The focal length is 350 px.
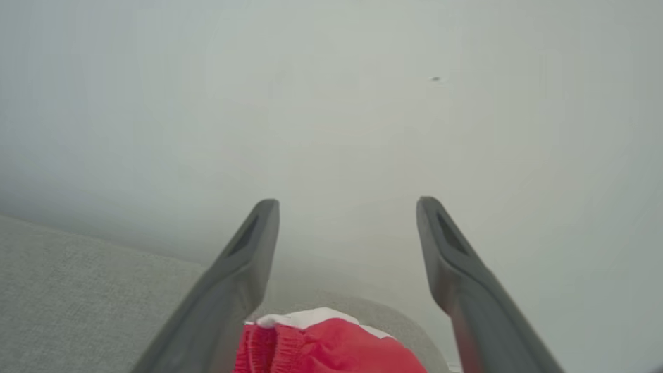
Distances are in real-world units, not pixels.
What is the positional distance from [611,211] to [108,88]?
60.6cm

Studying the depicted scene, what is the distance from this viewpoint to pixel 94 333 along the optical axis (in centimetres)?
22.3

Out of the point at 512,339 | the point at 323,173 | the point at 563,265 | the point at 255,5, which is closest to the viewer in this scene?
the point at 512,339

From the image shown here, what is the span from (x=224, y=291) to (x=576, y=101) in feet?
1.367

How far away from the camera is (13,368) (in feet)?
0.621

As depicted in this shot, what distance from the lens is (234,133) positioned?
1.213ft

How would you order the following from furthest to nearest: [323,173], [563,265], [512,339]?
[563,265]
[323,173]
[512,339]

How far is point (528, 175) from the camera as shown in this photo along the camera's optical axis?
399 mm

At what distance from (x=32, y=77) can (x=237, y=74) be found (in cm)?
19.1

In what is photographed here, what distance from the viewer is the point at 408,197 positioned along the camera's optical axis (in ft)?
1.349

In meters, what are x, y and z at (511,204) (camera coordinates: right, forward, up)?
(0.229, 0.419, -0.022)

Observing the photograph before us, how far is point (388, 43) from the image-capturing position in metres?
0.326

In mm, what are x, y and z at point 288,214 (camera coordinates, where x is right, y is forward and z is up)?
(-51, 420, -33)

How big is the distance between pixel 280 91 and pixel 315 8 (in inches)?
3.22

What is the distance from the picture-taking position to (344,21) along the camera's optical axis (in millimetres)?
317

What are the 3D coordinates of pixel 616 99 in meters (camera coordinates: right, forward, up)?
(0.312, 0.351, 0.096)

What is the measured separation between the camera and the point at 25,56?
0.330 m

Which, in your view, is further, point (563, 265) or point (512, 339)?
point (563, 265)

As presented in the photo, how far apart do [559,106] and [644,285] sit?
39.9 cm

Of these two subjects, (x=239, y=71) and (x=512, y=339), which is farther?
(x=239, y=71)

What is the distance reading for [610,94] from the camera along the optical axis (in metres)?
0.348

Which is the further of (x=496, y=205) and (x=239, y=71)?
(x=496, y=205)
